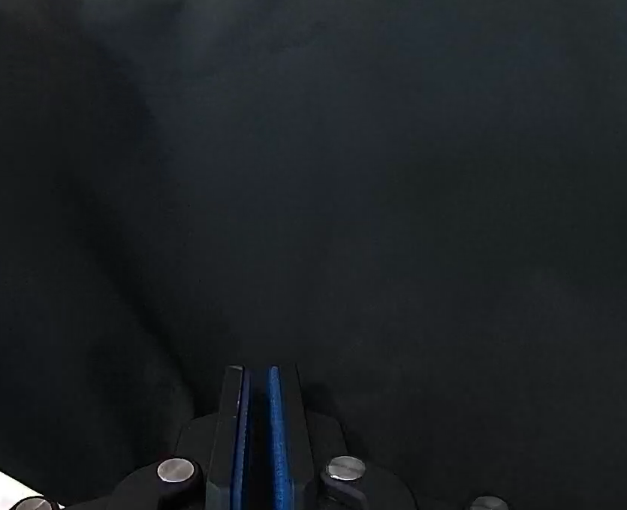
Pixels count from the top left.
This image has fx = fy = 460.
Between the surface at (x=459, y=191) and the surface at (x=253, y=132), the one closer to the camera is the surface at (x=459, y=191).
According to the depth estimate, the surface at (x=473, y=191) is 14 cm from the camera.
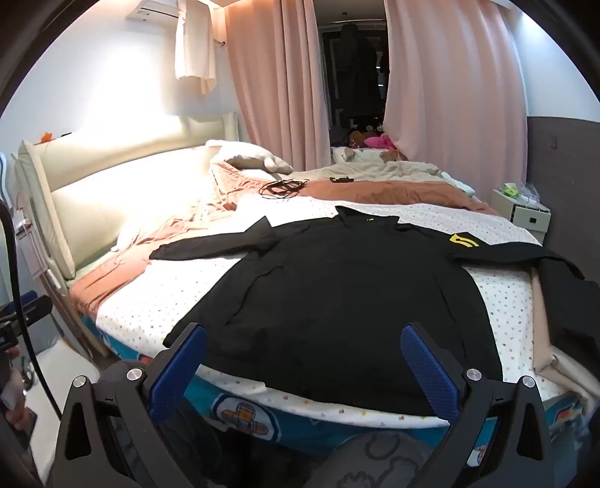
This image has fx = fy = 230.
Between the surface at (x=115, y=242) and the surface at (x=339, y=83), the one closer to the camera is the surface at (x=115, y=242).
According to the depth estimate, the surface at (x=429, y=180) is 107 cm from the camera.
